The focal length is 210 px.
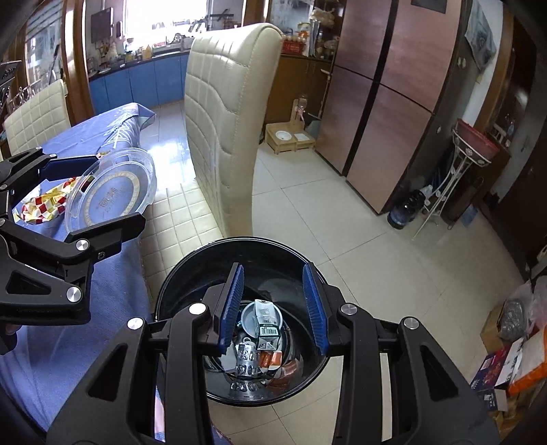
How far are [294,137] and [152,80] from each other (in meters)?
2.231

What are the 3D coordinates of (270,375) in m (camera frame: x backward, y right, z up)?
(-0.350, -0.005, -0.321)

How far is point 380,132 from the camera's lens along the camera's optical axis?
42.85 inches

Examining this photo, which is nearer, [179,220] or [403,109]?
[179,220]

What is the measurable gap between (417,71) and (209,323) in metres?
1.272

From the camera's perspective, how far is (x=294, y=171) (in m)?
1.562

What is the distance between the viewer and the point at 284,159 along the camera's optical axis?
1659mm

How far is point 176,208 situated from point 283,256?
47.5cm

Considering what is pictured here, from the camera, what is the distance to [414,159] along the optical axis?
0.972m

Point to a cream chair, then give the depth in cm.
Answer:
(222, 137), 28.9 cm

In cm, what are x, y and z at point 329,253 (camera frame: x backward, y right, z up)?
(-111.8, 31.2, -18.6)

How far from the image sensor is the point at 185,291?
27.7 cm

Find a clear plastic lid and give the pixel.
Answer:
(113, 192)

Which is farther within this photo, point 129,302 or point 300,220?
point 300,220

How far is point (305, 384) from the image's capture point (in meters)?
0.174

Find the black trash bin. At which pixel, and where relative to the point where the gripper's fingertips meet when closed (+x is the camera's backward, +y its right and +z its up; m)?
(178, 291), offset (-0.130, -0.131, -0.062)

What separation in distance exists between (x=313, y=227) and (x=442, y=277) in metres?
0.994

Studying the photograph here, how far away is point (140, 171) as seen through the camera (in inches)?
5.53

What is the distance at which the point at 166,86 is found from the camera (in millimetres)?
2255

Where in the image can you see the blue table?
(44, 342)

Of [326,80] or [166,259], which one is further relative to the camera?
[326,80]
